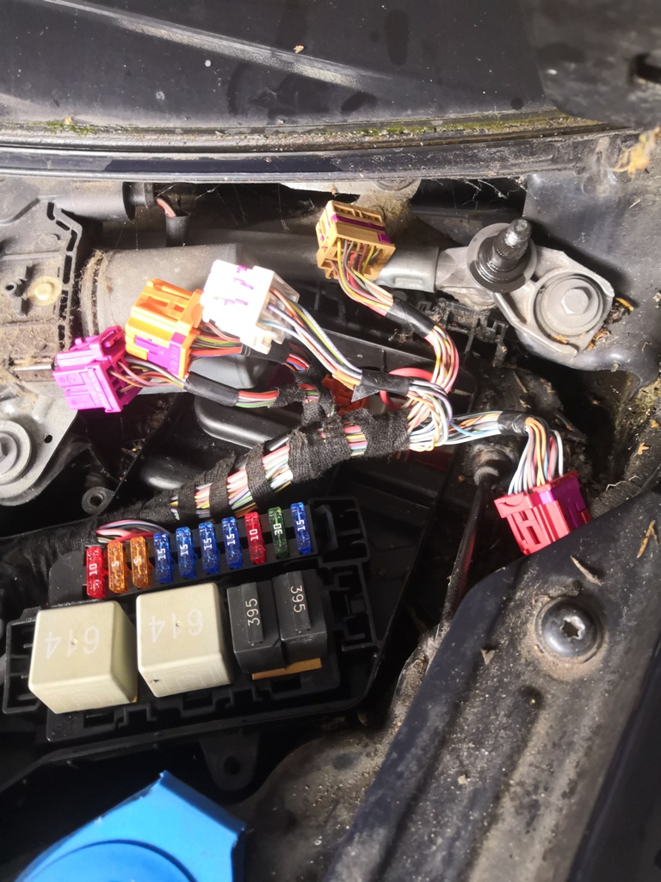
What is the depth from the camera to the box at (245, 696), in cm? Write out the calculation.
Edges: (7, 672), (369, 594)
Real span across the view ≈ 14.0 cm
Apparent span = sqrt((369 - 7)^2 + (672 - 594)^2) = 370 px
Focal length ≈ 690 px
Distance from the camera = focal length * real span / apparent span = 690 * 14.0 / 370 = 26.1 cm
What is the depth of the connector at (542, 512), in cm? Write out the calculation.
Edges: (500, 516), (579, 482)
Real span across the view ≈ 3.4 cm
Apparent span = sqrt((579 - 500)^2 + (516 - 482)^2) = 86 px
Distance from the camera = focal length * real span / apparent span = 690 * 3.4 / 86 = 27.3 cm
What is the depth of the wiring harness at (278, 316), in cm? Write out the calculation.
Edges: (63, 352), (590, 520)
Real span across the view ≈ 21.7 cm
Apparent span = sqrt((590 - 63)^2 + (520 - 352)^2) = 553 px
Distance from the camera = focal length * real span / apparent span = 690 * 21.7 / 553 = 27.1 cm
